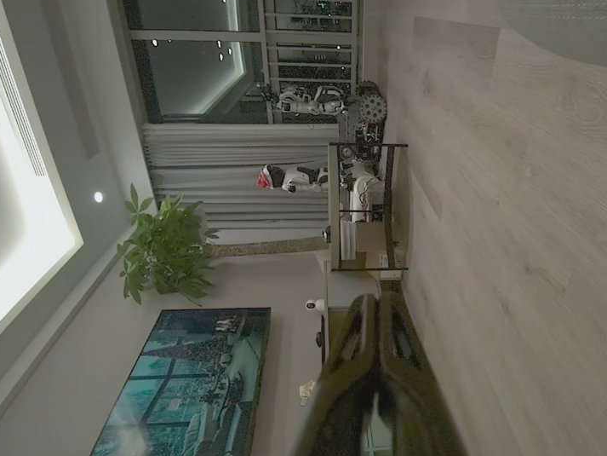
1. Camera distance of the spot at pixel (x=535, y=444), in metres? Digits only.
0.951
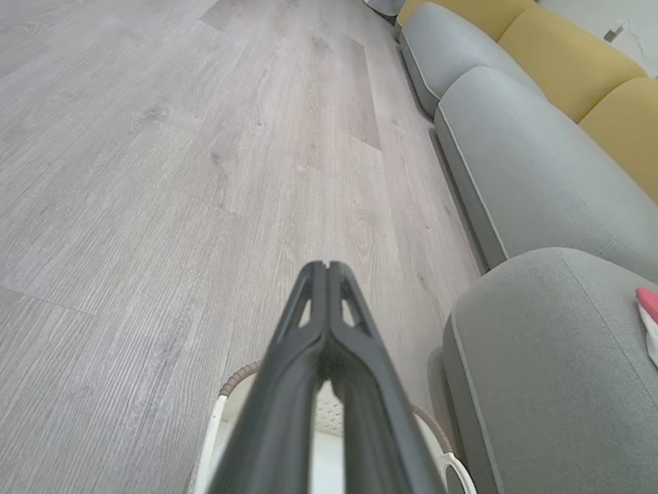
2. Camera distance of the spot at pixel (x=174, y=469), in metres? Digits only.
0.493
